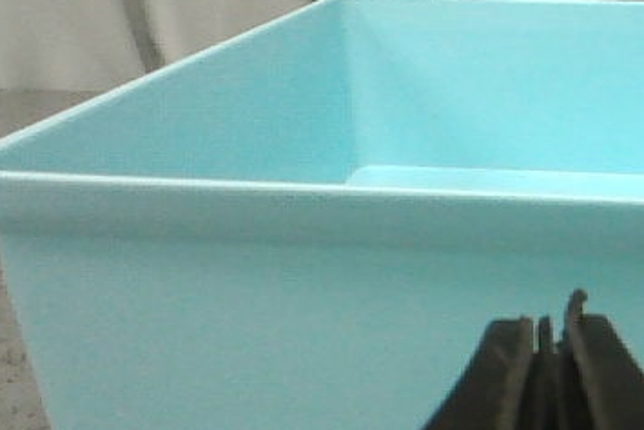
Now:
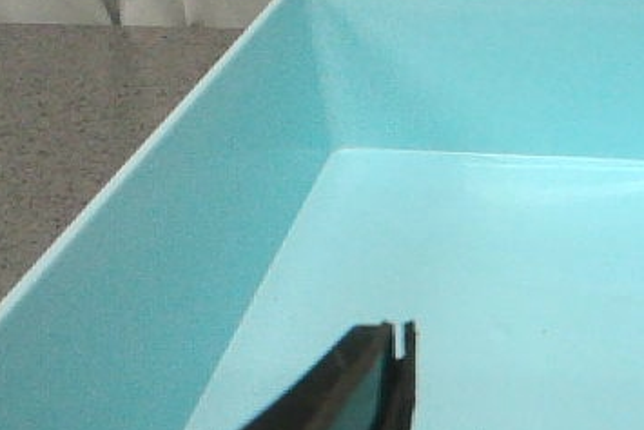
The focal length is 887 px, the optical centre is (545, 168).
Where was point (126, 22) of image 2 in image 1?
hidden
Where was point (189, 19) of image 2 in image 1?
hidden
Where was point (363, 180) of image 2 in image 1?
[385, 189]
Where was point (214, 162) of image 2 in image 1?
[249, 112]
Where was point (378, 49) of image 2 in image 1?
[404, 66]
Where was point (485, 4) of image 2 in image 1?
[507, 19]
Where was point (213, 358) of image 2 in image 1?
hidden
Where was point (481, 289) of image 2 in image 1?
hidden
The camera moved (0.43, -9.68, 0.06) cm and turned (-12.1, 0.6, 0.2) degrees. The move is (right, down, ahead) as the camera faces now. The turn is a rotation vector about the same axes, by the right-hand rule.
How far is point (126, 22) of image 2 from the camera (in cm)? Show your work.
Match in image 1: hidden, so can't triangulate
Estimated depth ≈ 66.5 cm
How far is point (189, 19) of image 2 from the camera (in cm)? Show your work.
Match in image 1: hidden, so can't triangulate
Estimated depth ≈ 65.5 cm
